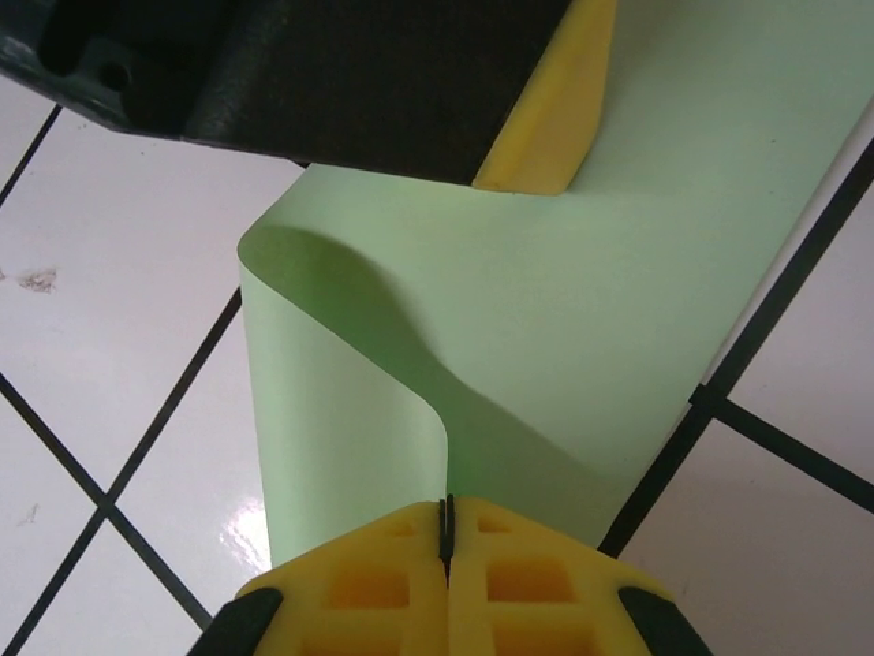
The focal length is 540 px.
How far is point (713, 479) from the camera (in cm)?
9.3
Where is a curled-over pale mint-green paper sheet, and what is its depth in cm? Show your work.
Location: (511, 349)
Edge pixels: (243, 292), (768, 262)
Apparent span = sqrt((768 - 243)**2 + (292 - 262)**2) = 526 px
True span ~ 11.1 cm
Distance from the camera = focal length * true span / apparent span = 540 * 11.1 / 526 = 11.4 cm
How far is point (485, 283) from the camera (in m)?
0.112
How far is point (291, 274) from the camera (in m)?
0.127
